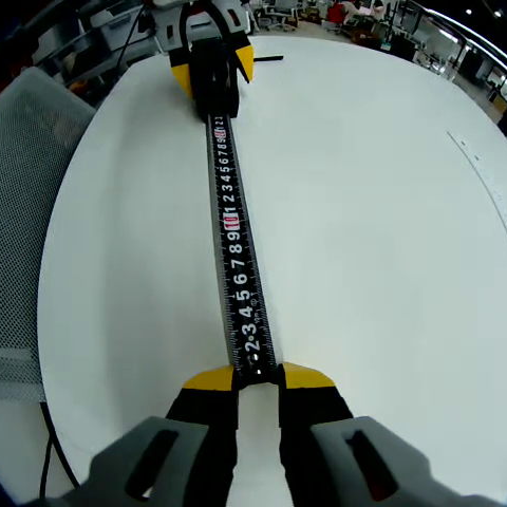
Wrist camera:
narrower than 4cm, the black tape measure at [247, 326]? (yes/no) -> yes
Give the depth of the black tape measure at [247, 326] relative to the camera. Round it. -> approximately 12cm
